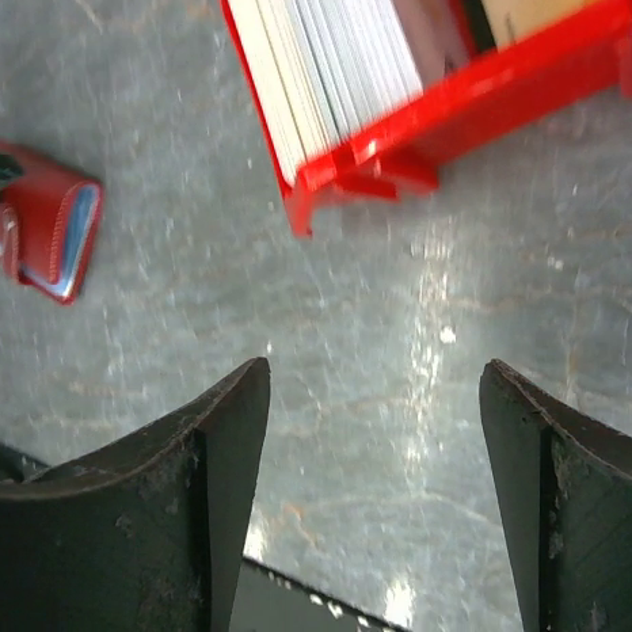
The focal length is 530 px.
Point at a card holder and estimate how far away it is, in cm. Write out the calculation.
Position in the image: (40, 232)
Edge pixels: (10, 276), (48, 161)
Size in the image = √((48 − 10)² + (276 − 161)²) = 121 px
Actual size ≈ 8.0 cm
Distance = focal length × actual size / size in the image = 530 × 8.0 / 121 = 35.0 cm
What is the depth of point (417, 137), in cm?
16.2
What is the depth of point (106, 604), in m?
0.07
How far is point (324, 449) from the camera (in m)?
0.27
